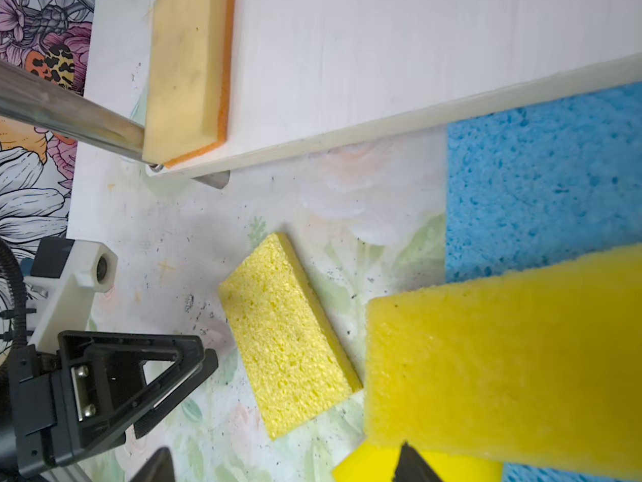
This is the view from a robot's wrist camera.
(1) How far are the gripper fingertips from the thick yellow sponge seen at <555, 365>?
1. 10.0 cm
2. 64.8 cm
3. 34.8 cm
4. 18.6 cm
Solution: 1
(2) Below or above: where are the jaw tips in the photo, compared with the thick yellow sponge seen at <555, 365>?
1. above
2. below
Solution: 2
